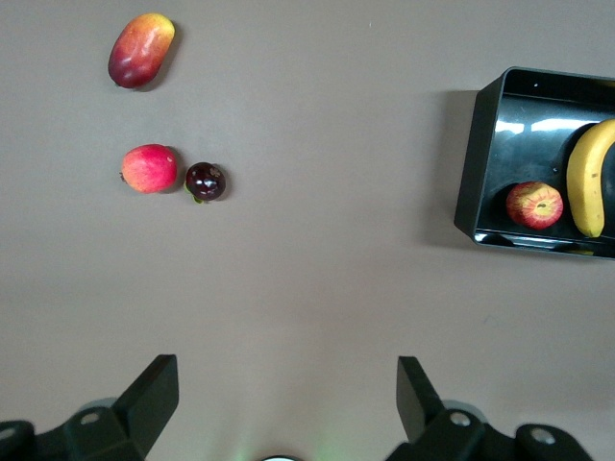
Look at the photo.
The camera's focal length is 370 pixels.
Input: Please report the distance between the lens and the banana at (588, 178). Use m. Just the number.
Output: 0.567
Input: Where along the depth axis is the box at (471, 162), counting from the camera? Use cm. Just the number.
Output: 57.6
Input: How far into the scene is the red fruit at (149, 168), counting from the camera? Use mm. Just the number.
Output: 552
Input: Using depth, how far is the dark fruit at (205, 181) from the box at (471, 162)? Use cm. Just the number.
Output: 41.1
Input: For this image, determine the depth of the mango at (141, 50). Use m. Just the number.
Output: 0.530
